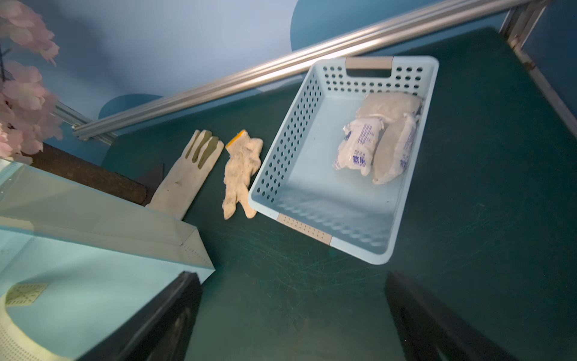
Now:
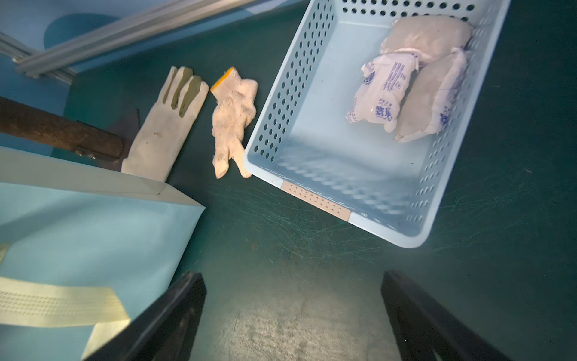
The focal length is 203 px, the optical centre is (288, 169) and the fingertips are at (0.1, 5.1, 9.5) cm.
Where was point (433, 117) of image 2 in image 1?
[394, 162]
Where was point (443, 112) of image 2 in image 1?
[403, 158]
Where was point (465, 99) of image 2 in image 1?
[413, 148]
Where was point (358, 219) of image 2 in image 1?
[338, 242]
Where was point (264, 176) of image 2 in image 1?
[264, 210]
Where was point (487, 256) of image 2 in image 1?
[459, 281]
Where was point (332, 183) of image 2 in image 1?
[323, 221]
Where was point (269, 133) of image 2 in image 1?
[269, 178]
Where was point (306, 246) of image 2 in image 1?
[300, 279]
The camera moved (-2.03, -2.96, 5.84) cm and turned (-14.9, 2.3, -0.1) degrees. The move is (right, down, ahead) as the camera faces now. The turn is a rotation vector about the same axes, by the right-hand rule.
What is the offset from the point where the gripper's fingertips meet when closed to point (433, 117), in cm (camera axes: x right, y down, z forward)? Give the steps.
Match in image 1: (394, 162)
Lens distortion: small
With the camera's turn undone = (394, 162) rotated by (14.9, -2.3, 0.1) degrees = (388, 108)
Shift in x = 388 - 433 = -45 px
Pixels from centre = 388 - 288 = 100 px
Depth = (focal length · move right - pixels from centre · move ahead) / shift = (203 · (-2.03) - 100 · 5.84) / (-45) = (-412.09 - 584) / (-45) = -996.09 / (-45) = 22.1 cm
Right of the camera ≈ 15.8 cm
Down from the camera ≈ -5.2 cm
From the fingertips = (right, down, depth) - fingertips = (15.8, -5.2, 22.1) - (0.1, 5.1, 9.5) = (15.7, -10.3, 12.6) cm
Would closing now pinch that exact spot? no
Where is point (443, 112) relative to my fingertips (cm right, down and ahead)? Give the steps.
Match in image 1: (403, 158)
Lens distortion: small
With the camera's turn undone = (403, 158) rotated by (14.9, -2.3, 0.1) degrees = (398, 104)
Shift in x = 398 - 443 = -45 px
Pixels from centre = 398 - 288 = 110 px
Depth = (focal length · move right - pixels from centre · move ahead) / shift = (203 · (-2.03) - 110 · 5.84) / (-45) = (-412.09 - 642.4) / (-45) = -1054.49 / (-45) = 23.4 cm
Right of the camera ≈ 17.9 cm
Down from the camera ≈ -6.1 cm
From the fingertips = (right, down, depth) - fingertips = (17.9, -6.1, 23.4) - (0.1, 5.1, 9.5) = (17.8, -11.2, 13.9) cm
Would closing now pinch that exact spot? no
